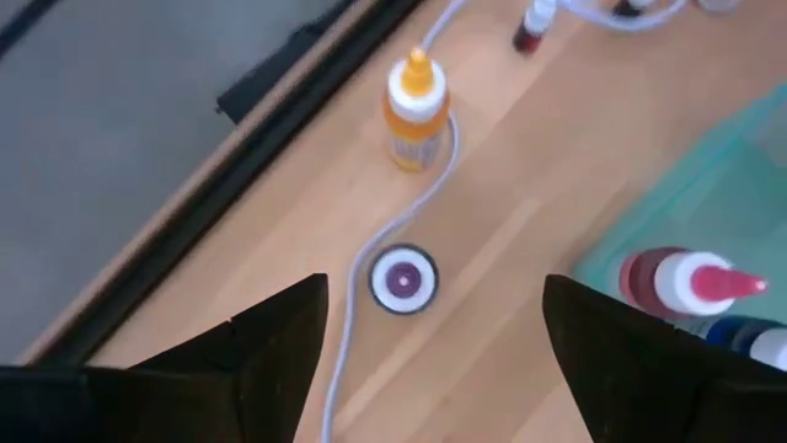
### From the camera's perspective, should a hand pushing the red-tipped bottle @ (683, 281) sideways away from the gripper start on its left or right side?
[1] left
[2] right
[1]

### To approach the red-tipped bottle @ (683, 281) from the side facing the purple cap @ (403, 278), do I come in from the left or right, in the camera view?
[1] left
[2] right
[1]

